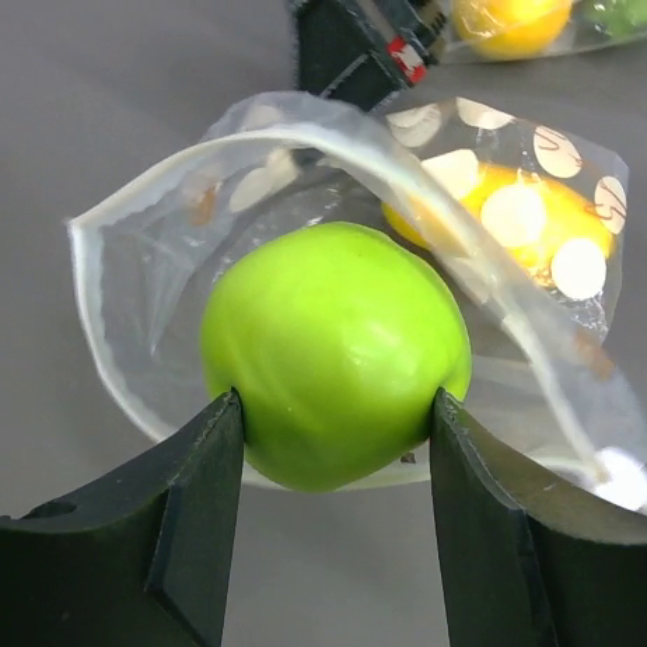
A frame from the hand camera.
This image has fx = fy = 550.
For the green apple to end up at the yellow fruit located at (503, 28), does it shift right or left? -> Right
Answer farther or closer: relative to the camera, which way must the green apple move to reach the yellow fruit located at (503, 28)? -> Farther
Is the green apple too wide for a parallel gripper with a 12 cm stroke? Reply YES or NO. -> NO
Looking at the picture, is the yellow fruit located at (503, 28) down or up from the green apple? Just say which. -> Up
